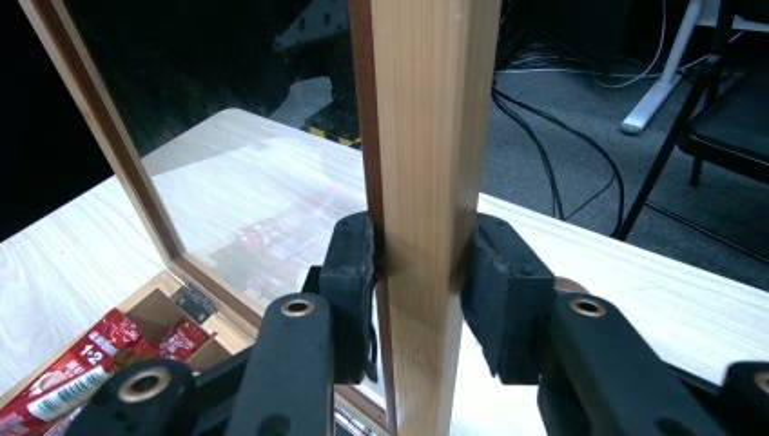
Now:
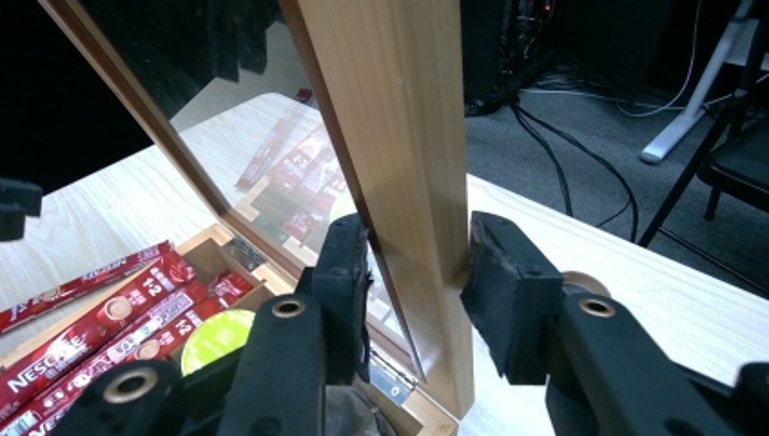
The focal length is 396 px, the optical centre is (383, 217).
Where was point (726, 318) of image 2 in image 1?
[715, 313]
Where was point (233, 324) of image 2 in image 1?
hidden
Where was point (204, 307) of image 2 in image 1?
hidden
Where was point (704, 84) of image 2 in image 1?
[678, 48]
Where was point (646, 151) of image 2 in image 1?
[626, 122]
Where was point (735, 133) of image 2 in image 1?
[712, 99]
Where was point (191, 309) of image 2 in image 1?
hidden
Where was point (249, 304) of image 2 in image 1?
[200, 362]
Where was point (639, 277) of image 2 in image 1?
[622, 275]
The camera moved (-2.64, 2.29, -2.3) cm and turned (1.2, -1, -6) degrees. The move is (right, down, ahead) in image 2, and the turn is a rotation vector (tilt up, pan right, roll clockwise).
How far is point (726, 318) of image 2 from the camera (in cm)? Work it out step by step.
Match in image 1: (715, 313)
Lens distortion: small
With the camera's turn undone = (715, 313) rotated by (-1.2, 1, 6) degrees = (716, 359)
Disparity in y = 359 - 318 = 41 px
Pixels from centre = 359 - 217 = 142 px
Depth = (focal length × move down - pixels from centre × move ahead) / disparity = (396 × 2.29 - 142 × (-2.3)) / 41 = (906.84 - (-326.6)) / 41 = 1233.44 / 41 = 30.1 cm
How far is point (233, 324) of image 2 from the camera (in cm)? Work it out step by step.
Match in image 1: hidden, so can't triangulate
Estimated depth ≈ 23.7 cm
